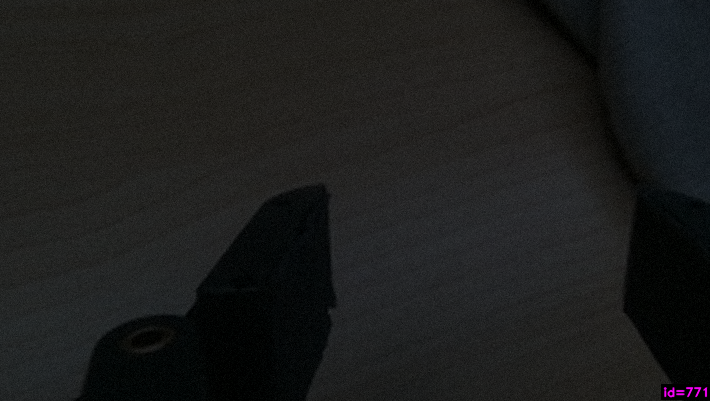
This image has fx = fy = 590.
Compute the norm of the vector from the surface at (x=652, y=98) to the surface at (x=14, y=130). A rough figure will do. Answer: Somewhere around 18 cm.
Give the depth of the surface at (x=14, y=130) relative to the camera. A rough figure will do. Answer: That's 16 cm.
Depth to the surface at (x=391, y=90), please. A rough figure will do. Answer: It's roughly 18 cm from the lens.
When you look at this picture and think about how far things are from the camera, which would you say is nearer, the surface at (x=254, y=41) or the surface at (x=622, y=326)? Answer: The surface at (x=622, y=326) is in front.
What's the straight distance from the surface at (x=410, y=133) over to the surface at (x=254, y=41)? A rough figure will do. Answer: roughly 6 cm
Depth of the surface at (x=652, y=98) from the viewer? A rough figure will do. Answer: About 16 cm.
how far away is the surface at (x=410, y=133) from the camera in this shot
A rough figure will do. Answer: The depth is 18 cm.
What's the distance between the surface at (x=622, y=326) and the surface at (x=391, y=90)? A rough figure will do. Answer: About 10 cm apart.
